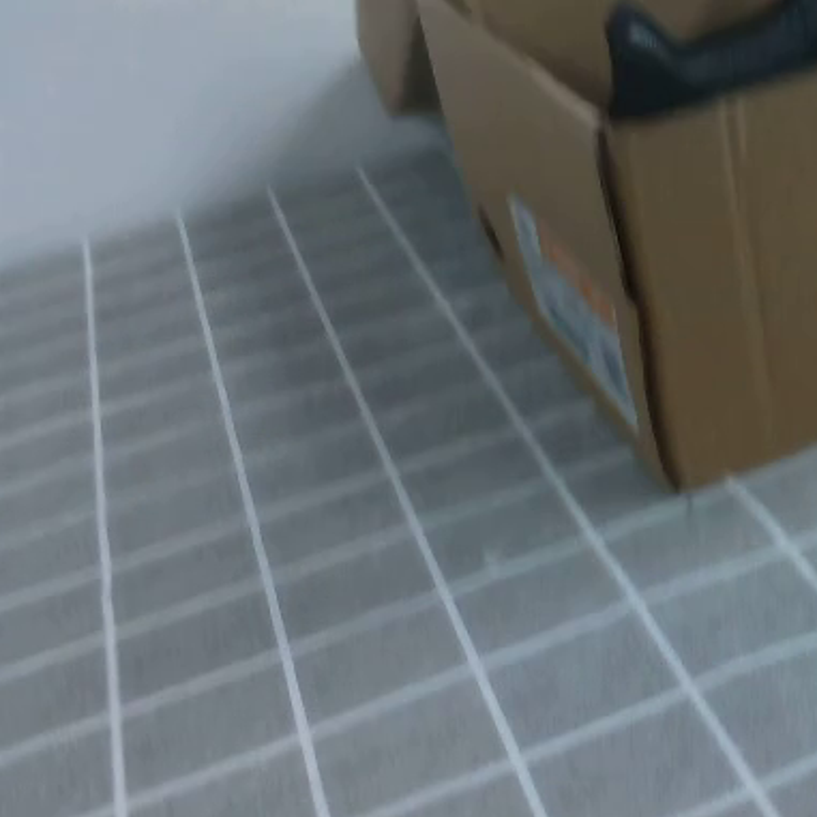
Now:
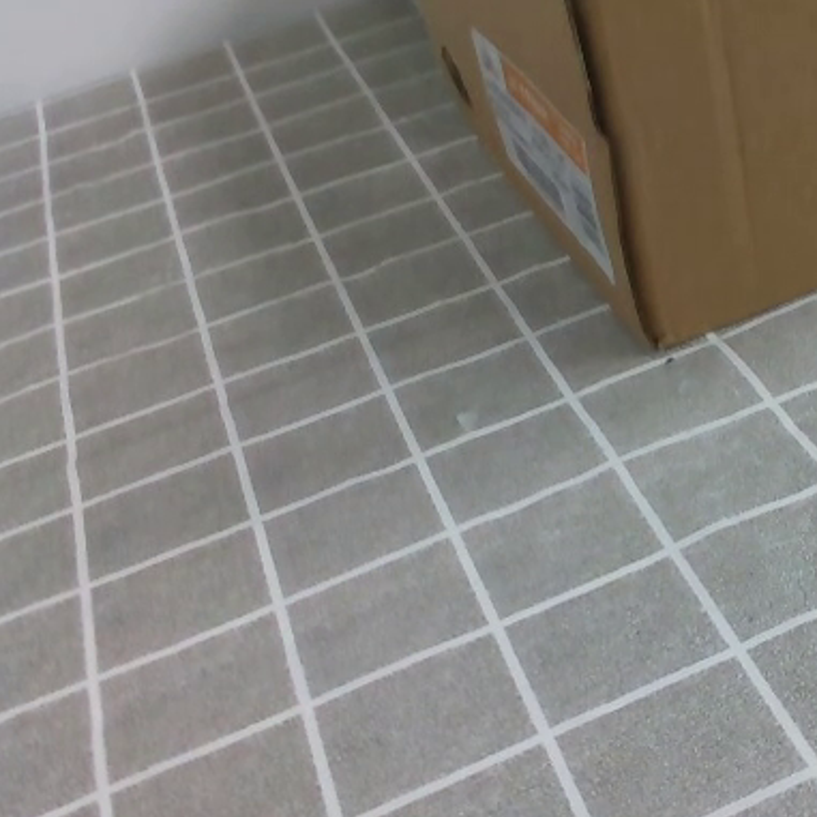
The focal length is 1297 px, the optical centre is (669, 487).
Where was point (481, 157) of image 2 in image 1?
[510, 304]
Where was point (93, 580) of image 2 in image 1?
[123, 707]
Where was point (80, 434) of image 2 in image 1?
[116, 566]
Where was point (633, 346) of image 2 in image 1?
[654, 488]
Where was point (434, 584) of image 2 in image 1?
[456, 718]
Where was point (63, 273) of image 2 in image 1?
[104, 406]
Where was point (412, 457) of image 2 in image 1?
[439, 595]
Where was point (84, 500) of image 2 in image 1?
[118, 630]
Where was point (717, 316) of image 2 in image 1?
[736, 460]
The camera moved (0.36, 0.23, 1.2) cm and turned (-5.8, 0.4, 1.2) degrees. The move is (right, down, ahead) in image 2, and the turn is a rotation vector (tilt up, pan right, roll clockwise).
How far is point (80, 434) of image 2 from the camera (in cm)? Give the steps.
In image 1: (116, 566)
Lens distortion: small
With the camera's turn undone = (116, 566) rotated by (5.8, -0.4, -1.2) degrees = (107, 446)
Disparity in x = 107 - 80 = 27 px
Pixels from centre = 107 - 669 = -562 px
Depth = (focal length · move right - pixels from centre · move ahead) / disparity = (1297 · 0.36 - (-562) · 1.2) / 27 = (466.92 - (-674.4)) / 27 = 1141.32 / 27 = 42.3 cm
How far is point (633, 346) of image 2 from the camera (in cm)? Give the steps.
In image 1: (654, 488)
Lens distortion: small
With the camera's turn undone = (654, 488) rotated by (5.8, -0.4, -1.2) degrees = (643, 357)
Disparity in y = 357 - 346 = 11 px
Pixels from centre = 357 - 487 = -130 px
Depth = (focal length · move down - pixels from centre · move ahead) / disparity = (1297 · 0.23 - (-130) · 1.2) / 11 = (298.31 - (-156)) / 11 = 454.31 / 11 = 41.3 cm
